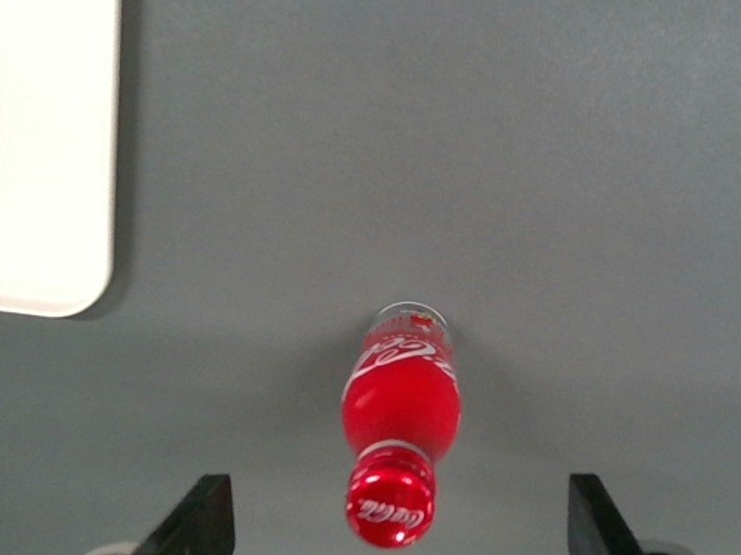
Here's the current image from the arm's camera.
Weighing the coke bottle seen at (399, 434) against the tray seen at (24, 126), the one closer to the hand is the coke bottle.
